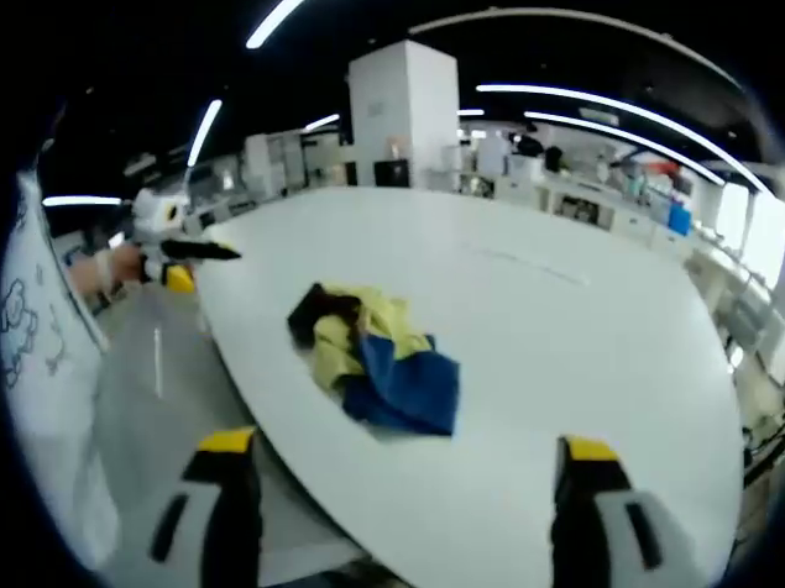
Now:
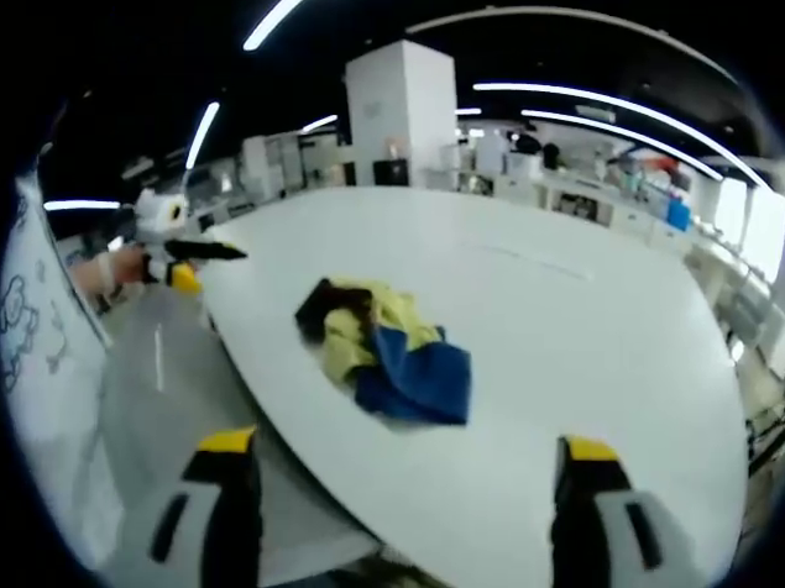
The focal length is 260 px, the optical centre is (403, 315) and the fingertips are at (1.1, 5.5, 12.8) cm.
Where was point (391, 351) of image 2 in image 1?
[379, 359]
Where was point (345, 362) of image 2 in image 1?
[333, 370]
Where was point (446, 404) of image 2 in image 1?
[434, 415]
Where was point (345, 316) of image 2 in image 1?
[335, 323]
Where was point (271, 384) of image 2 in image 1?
[263, 389]
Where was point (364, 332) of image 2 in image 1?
[351, 341]
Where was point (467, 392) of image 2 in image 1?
[456, 403]
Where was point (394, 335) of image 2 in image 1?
[383, 343]
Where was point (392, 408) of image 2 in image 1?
[378, 417]
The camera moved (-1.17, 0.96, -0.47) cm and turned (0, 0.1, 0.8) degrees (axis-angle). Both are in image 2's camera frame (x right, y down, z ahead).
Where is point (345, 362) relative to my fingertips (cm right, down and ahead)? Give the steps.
In image 1: (333, 370)
Lens distortion: small
Without the rotation = (333, 370) rotated by (0, -0.1, -0.8) degrees = (333, 371)
Shift in x = 333 - 345 = -12 px
Pixels from centre = 333 - 403 = -70 px
Depth = (focal length × move right - pixels from centre × move ahead) / shift = (260 × (-1.17) - (-70) × (-0.47)) / (-12) = (-304.2 - 32.9) / (-12) = -337.1 / (-12) = 28.1 cm
Right of the camera ≈ -6.4 cm
Down from the camera ≈ 5.2 cm
From the fingertips = (right, down, depth) - fingertips = (-6.4, 5.2, 28.1) - (1.1, 5.5, 12.8) = (-7.5, -0.3, 15.3) cm
Would closing now pinch that exact spot? no
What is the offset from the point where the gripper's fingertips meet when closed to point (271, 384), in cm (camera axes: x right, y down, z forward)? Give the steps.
In image 1: (263, 389)
Lens distortion: too large to triangulate
Estimated depth ≈ 29.0 cm
Right of the camera ≈ -16.7 cm
Down from the camera ≈ 8.7 cm
From the fingertips = (right, down, depth) - fingertips = (-16.7, 8.7, 29.0) - (1.1, 5.5, 12.8) = (-17.8, 3.2, 16.2) cm
Would closing now pinch that exact spot? no
